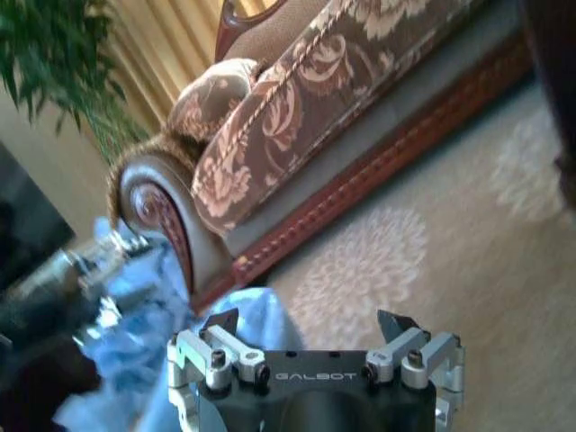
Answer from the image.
Comparing how far pixel (x=262, y=167) and pixel (x=52, y=146) are from the camera, the nearer is pixel (x=262, y=167).
In this image, the depth of pixel (x=49, y=77) is roughly 1717 mm.
The actual distance between pixel (x=311, y=153) and pixel (x=262, y=167) is close to 149 mm.
Looking through the camera, pixel (x=247, y=265) is about 1076 mm away.
From the lens, pixel (x=207, y=57) is about 2504 mm away.
